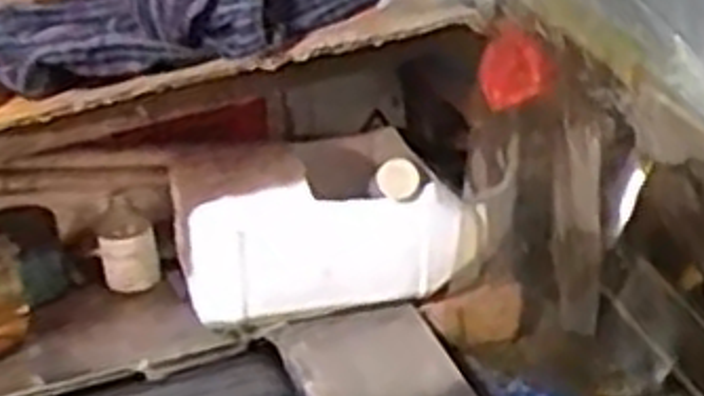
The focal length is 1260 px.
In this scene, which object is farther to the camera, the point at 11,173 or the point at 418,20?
the point at 11,173

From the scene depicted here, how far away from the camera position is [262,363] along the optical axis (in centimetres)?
112.9

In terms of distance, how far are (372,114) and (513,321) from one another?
24.8 centimetres

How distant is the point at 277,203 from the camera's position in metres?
1.112

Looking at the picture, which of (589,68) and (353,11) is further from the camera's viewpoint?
(353,11)

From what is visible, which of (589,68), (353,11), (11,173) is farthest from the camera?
(11,173)

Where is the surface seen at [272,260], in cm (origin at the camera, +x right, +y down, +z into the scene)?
(-6.9, 5.5, 113.6)

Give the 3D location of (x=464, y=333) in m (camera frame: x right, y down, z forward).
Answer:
(0.107, 0.130, 1.198)

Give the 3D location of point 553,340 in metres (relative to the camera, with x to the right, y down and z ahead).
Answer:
(0.193, 0.137, 1.197)

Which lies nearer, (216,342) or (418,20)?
(418,20)

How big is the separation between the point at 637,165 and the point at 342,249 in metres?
0.307

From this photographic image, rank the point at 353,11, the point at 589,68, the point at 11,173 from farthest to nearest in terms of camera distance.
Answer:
the point at 11,173 → the point at 353,11 → the point at 589,68

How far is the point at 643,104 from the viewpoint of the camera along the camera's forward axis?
90.9 cm

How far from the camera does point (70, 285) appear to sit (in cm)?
125.6

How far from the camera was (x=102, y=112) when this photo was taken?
976 mm

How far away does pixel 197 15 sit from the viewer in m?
0.998

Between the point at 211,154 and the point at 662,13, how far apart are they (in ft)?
1.777

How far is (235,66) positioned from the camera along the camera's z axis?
0.986m

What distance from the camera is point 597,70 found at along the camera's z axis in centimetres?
92.2

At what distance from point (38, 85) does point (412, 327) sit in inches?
15.77

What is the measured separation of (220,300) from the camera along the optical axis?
114.6 centimetres

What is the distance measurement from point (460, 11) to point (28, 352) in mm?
483

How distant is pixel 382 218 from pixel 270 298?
124 millimetres
